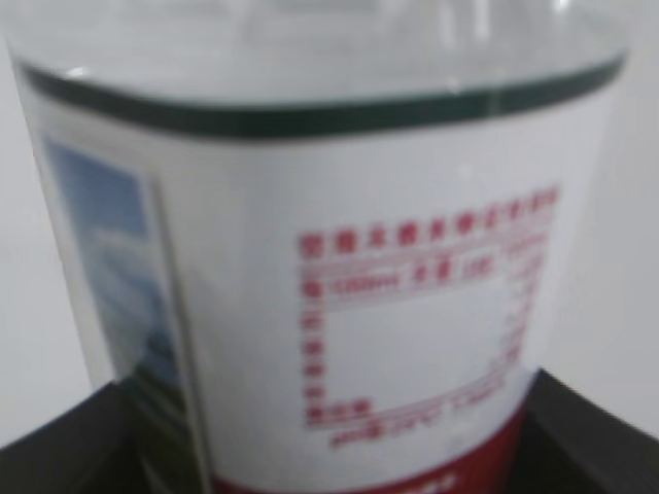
For this image, determine the depth of pixel (x=20, y=412). I need it in inches. A rough figure will do.
Answer: Approx. 14 in.
How far is pixel (x=58, y=364) to pixel (x=39, y=303), in inches? A rough figure will do.
Answer: Approx. 2 in.
Answer this for the image: pixel (x=30, y=322) closer to the camera than pixel (x=631, y=342)? Reply YES or NO.
Answer: NO.
Estimate how far from the lens pixel (x=39, y=303) is. I need it in inches. A rough figure will do.
Answer: Approx. 16 in.
How far off is pixel (x=607, y=311) from whoever took this picture, in inches? A rough figure will do.
Answer: Approx. 12 in.
depth from camera for pixel (x=593, y=347)
I need it in inches. A rough figure will do.
Answer: Approx. 12 in.
From where this photo was taken, how far away is pixel (x=58, y=364), in inches? A rough figure will do.
Answer: Approx. 16 in.
